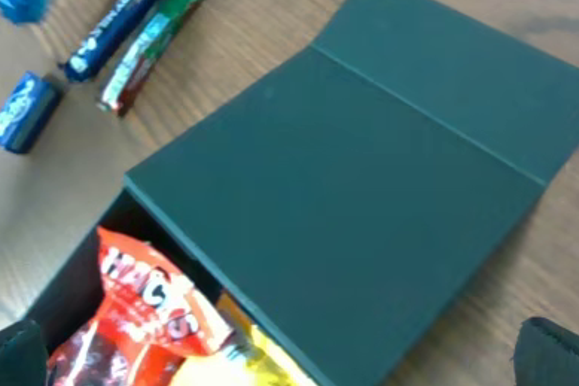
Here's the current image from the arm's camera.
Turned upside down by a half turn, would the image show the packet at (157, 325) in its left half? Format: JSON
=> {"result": "no"}
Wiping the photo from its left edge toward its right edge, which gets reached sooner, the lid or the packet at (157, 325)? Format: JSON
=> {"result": "the packet"}
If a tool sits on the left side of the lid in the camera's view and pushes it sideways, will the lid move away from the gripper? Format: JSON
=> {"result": "yes"}
